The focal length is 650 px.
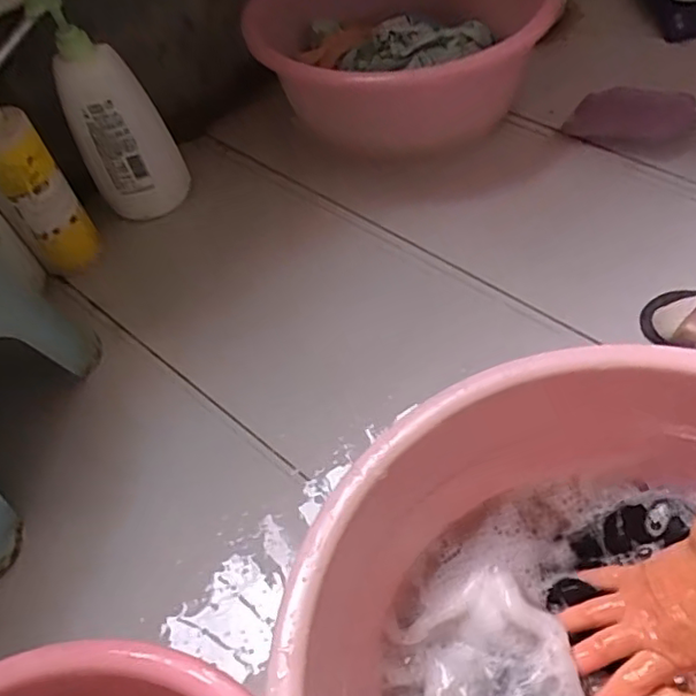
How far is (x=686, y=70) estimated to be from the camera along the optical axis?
88.3cm

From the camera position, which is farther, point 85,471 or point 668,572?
point 85,471

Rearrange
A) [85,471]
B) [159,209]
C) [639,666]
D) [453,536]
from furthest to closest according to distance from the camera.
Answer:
[159,209], [85,471], [453,536], [639,666]

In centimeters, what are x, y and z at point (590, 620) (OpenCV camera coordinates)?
(17.4, 19.5, 44.0)

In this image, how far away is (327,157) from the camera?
88.5cm

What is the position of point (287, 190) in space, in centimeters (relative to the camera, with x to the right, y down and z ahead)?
(-7.9, -20.6, 89.3)

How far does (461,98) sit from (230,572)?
58.0 cm

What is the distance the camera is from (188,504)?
2.439 ft

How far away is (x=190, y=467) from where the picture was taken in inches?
29.55

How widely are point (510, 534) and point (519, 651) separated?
0.09 meters

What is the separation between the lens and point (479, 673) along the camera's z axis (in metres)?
0.43

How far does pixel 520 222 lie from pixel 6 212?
1.898 ft

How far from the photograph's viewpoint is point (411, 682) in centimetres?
42.9

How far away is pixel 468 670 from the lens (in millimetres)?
432

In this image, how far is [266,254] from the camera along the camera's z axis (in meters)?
0.88

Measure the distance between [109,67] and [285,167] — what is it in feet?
0.75

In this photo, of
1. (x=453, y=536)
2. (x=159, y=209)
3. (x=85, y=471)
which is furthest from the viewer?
(x=159, y=209)

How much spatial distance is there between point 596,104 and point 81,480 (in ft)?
2.60

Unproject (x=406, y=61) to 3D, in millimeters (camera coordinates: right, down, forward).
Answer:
(75, -353, 845)

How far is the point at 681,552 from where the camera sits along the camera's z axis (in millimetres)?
430

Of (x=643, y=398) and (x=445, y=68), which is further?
(x=445, y=68)

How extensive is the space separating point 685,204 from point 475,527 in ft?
1.70

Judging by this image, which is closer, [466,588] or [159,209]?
[466,588]
